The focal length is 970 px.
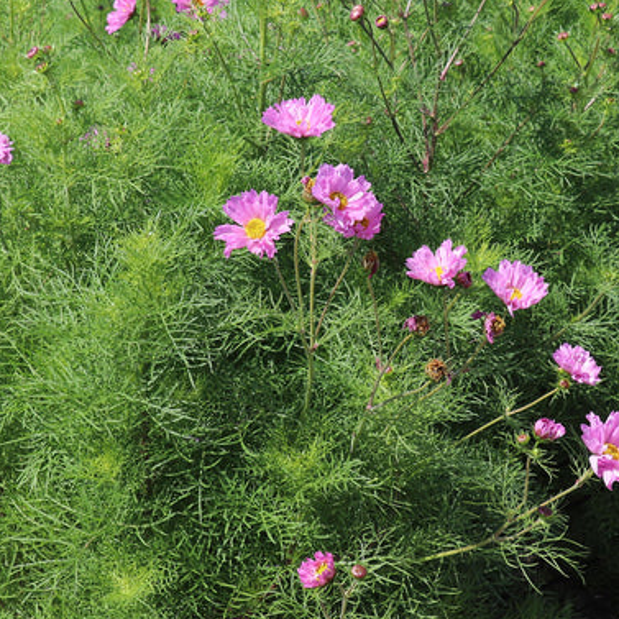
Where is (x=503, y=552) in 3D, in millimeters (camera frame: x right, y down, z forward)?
(413, 519, 2104)

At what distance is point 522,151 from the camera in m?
2.51

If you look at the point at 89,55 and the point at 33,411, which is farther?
the point at 89,55

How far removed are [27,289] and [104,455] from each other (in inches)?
19.1

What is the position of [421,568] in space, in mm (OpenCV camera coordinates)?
(225, 524, 1984)

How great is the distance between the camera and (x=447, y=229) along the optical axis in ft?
7.66

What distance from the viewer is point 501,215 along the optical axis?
2456 millimetres

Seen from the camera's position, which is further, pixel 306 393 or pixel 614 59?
pixel 614 59

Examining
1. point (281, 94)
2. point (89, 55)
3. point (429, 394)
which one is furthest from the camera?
point (89, 55)

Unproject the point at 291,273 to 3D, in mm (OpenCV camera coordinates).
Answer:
(-40, -79, 2115)

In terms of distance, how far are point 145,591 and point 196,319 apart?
507mm

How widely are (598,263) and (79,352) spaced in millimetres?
1344

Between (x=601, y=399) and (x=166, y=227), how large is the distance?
119 cm

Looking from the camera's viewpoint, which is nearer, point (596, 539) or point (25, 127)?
point (25, 127)

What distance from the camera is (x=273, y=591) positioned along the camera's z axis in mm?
1859

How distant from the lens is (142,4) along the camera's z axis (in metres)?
2.43

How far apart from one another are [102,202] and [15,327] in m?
0.32

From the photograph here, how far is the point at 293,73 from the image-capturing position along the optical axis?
7.44 ft

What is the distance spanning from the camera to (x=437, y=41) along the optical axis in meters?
2.56

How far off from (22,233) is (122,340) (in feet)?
1.48

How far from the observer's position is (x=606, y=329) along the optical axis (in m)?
2.38

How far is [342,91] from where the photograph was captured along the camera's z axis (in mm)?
2409

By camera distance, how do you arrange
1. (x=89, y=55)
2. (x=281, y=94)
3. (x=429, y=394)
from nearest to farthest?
(x=429, y=394) < (x=281, y=94) < (x=89, y=55)
